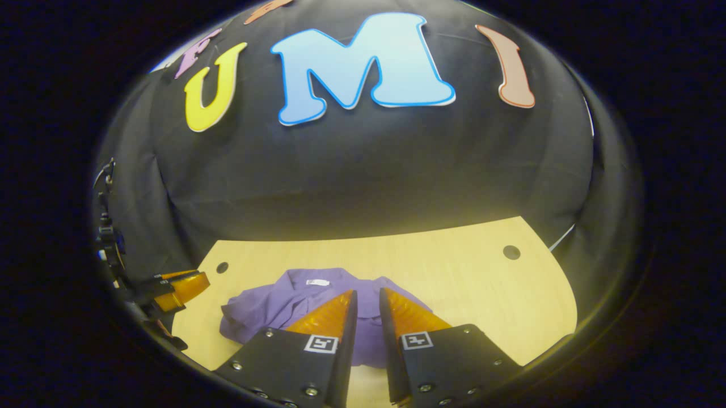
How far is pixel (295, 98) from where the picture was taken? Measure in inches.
12.4 in

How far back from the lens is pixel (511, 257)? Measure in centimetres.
34.8 cm

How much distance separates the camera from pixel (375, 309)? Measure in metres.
0.304 m

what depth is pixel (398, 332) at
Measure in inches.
3.2 in

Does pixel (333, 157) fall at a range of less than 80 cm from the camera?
yes

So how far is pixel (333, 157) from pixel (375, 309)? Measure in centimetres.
37.7 cm

